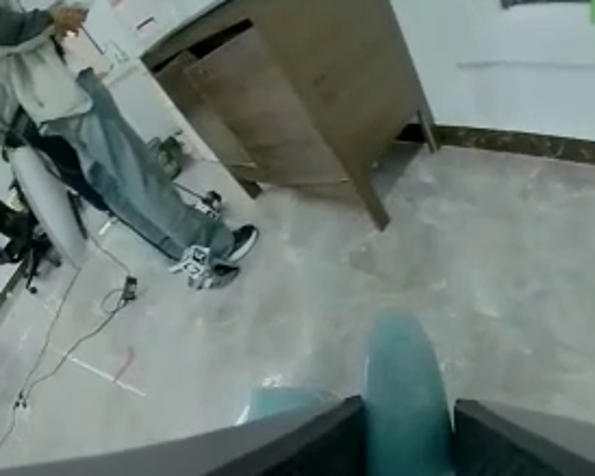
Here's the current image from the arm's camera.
I need the actual distance from point (331, 229) to point (583, 320), not the on-screen one. In millimeters, please.

about 869 mm

From where this photo was taken, how far away is point (331, 229)? In millimeters, please.

about 1205 mm

Can you tell how far point (322, 264) is from the camera? In millimeters, please.

about 1108 mm

Of point (583, 320) and point (311, 305), which lies nearer to the camera?

point (583, 320)

